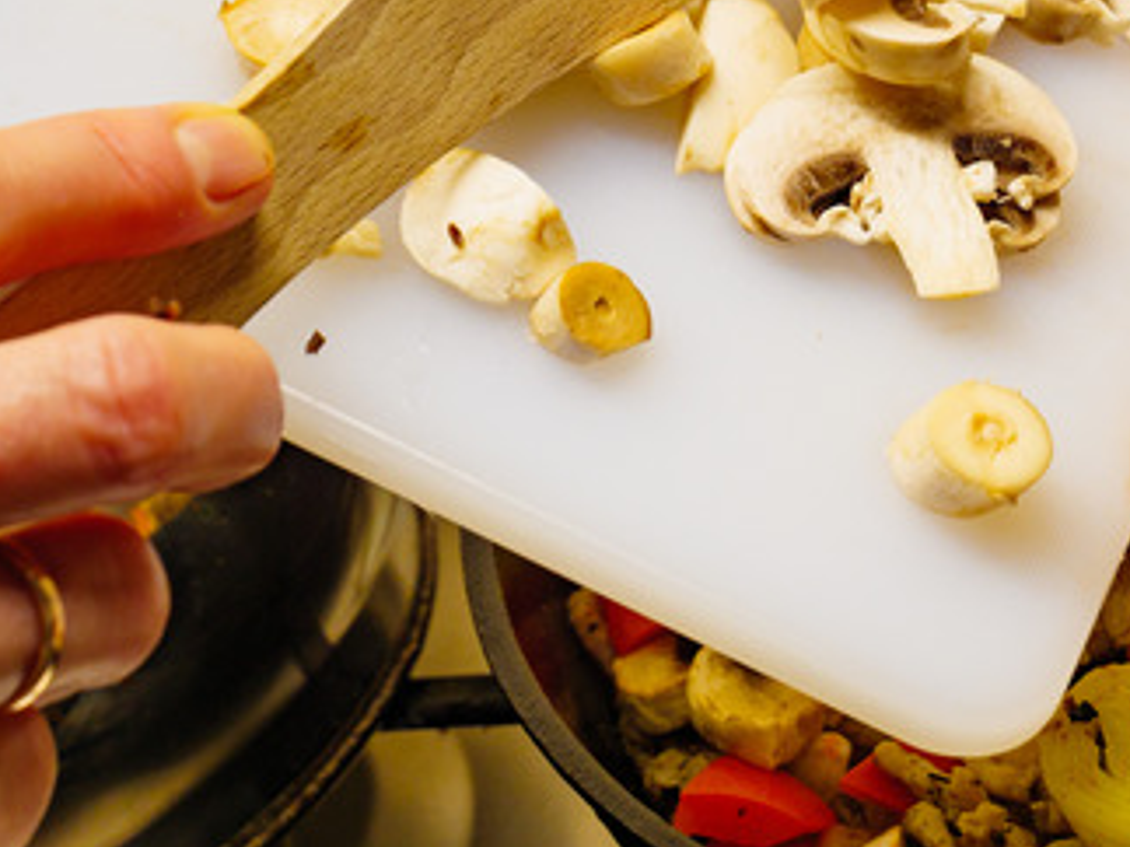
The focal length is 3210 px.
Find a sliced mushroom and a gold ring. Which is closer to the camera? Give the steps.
Sliced mushroom: at (907, 169), depth: about 46.3 cm
Gold ring: at (43, 624), depth: about 36.8 cm
Comparison: 36.8 < 46.3
Closer: gold ring
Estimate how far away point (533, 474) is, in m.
0.45
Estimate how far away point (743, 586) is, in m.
0.45
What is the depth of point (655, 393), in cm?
45.9
